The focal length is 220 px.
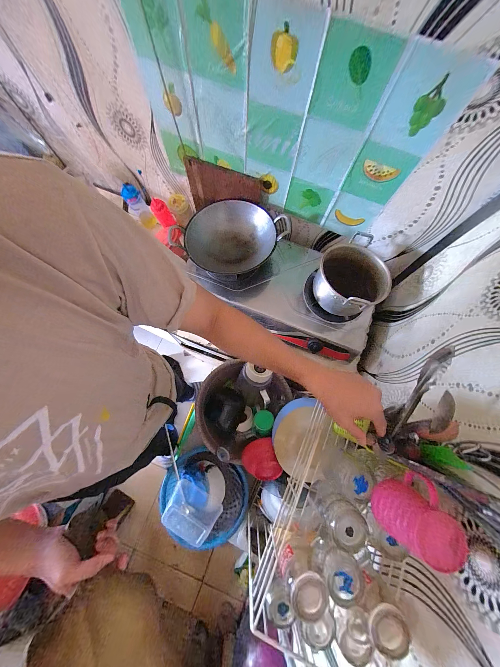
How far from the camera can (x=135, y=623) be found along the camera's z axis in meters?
0.308

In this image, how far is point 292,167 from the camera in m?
0.632

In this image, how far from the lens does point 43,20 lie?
523mm

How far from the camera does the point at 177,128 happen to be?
2.100 ft

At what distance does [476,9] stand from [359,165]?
252 millimetres

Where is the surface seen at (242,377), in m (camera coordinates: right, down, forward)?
(-0.028, 0.158, 0.769)

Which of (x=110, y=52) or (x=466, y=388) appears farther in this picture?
(x=110, y=52)

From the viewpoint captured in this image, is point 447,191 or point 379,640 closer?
point 379,640

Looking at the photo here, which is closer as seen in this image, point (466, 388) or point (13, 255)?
point (13, 255)

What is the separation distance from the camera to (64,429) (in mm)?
232

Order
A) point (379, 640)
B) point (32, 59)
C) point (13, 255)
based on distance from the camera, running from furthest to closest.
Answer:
1. point (32, 59)
2. point (379, 640)
3. point (13, 255)

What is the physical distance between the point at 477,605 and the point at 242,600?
127.4cm

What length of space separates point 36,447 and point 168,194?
100.2 centimetres

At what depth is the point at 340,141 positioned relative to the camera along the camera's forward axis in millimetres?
539

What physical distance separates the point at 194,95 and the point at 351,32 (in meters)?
0.392

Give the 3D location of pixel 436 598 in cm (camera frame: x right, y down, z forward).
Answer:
(29.3, 41.7, 34.0)

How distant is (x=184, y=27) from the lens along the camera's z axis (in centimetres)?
45.1

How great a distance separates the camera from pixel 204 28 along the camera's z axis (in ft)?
1.441

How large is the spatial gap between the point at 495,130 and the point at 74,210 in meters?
0.718

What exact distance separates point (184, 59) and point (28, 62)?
52.2 cm

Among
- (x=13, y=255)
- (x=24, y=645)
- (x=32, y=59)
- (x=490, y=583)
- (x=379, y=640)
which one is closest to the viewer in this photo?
(x=13, y=255)

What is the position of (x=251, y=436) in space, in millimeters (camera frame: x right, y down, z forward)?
(4, 359, 753)

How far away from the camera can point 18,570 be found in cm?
30.3
